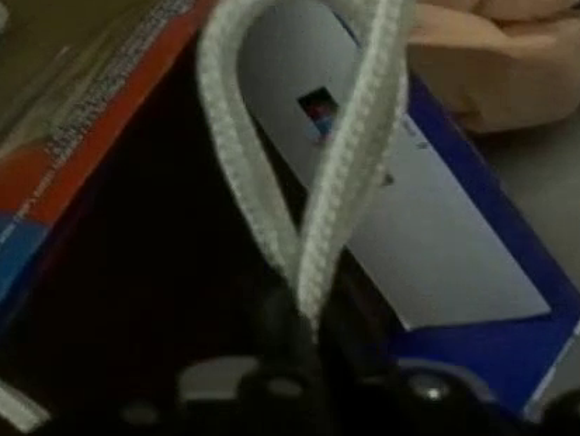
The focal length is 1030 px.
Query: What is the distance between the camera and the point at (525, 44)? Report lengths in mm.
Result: The point at (525, 44) sits about 526 millimetres away.
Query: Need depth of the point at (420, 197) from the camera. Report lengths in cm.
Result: Roughly 35.3 centimetres.
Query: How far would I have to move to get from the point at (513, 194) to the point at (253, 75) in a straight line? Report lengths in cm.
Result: Straight line: 27.8 centimetres.
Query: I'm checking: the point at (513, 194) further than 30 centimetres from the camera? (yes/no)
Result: yes
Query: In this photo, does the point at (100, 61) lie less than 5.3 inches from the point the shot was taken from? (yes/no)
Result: no
